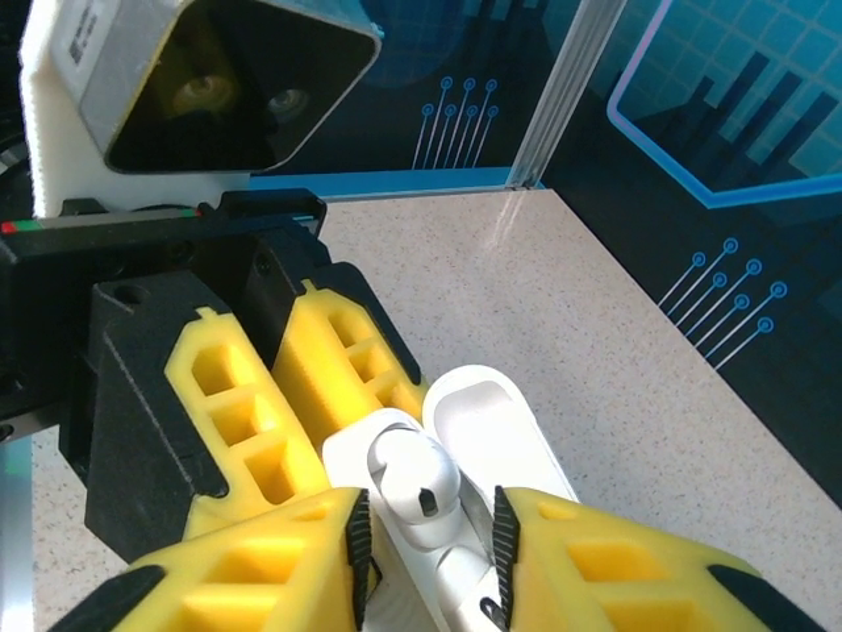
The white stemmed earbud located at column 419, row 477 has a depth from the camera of 0.09 meters.
